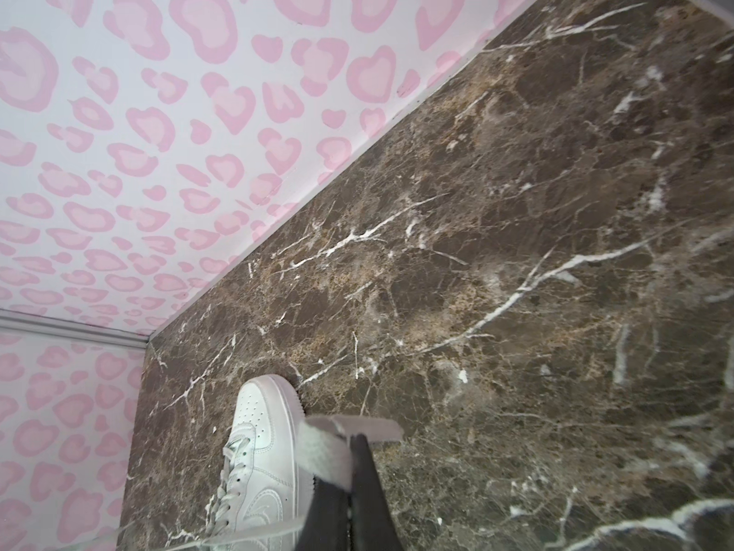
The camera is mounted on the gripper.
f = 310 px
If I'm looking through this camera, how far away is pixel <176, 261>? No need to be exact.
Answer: 65 cm.
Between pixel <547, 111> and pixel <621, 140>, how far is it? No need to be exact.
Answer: 8 cm.
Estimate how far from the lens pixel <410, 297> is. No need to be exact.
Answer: 36 cm.
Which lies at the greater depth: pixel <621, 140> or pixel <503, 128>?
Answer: Pixel <503, 128>.
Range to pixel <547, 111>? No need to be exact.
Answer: 33 cm.
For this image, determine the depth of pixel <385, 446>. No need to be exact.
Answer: 33 cm.
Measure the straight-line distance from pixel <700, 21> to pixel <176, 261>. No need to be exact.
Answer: 81 cm.
